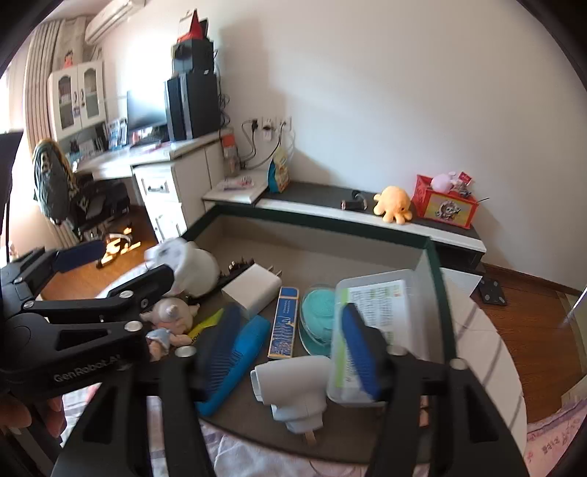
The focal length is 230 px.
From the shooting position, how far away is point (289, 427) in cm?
11.7

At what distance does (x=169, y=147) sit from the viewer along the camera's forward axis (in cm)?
89.8

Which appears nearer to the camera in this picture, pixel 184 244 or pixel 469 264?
pixel 184 244

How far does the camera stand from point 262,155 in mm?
1229

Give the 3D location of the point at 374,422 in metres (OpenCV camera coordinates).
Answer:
(0.065, 0.130, 0.127)

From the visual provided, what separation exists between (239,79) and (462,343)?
143.0cm

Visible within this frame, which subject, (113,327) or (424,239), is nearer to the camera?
(113,327)

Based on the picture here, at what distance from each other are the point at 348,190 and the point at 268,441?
1.20 m

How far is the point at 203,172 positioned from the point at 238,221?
3.012 ft

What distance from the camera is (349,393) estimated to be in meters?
0.10

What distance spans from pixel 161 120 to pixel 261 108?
0.66 metres

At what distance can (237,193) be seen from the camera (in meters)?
1.07

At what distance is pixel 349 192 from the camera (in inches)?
45.87

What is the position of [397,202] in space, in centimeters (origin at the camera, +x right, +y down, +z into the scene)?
(47.7, -21.7, 90.3)

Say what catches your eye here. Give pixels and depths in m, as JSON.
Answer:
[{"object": "blue comb", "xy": [239, 363], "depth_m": 0.161}, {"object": "teal round case", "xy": [317, 312], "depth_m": 0.185}, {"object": "narrow blue-and-tan box", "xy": [284, 323], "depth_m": 0.191}, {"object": "printed label", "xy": [378, 305], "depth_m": 0.134}, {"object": "white gun-shaped gadget", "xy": [294, 385], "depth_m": 0.121}, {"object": "white charger plug", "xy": [253, 286], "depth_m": 0.216}]

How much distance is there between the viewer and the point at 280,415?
0.12 metres

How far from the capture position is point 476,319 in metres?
0.19

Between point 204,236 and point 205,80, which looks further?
point 205,80
